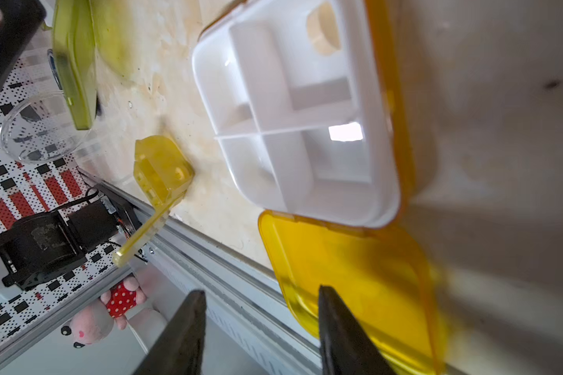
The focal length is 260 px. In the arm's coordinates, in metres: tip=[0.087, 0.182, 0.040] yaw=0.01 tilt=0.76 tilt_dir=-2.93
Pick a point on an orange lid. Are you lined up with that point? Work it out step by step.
Orange lid: at (359, 284)
Going straight down, the gripper lands at: (313, 250)
Offset right in the image ≈ 0.021 m
Offset up in the image ≈ -0.003 m
Image right, in the arm's axes = (cos(yaw), sin(yaw)) = (cos(0.01), sin(0.01)) = (1.000, 0.010)
Image up, in the arm's axes = (-sin(yaw), cos(yaw)) = (-0.010, 1.000)
Move = offset right * image right + offset up * image up = 0.021 * (1.000, 0.010) + (-0.003) * (-0.010, 1.000) = (0.021, -0.003) m
New position = tip + move = (0.087, 0.182) + (0.021, -0.003) = (0.108, 0.179) m
Length of the move = sqrt(0.021^2 + (-0.003)^2) = 0.021 m
Lined up (within 0.02 m)? 0.021 >= 0.02, so no
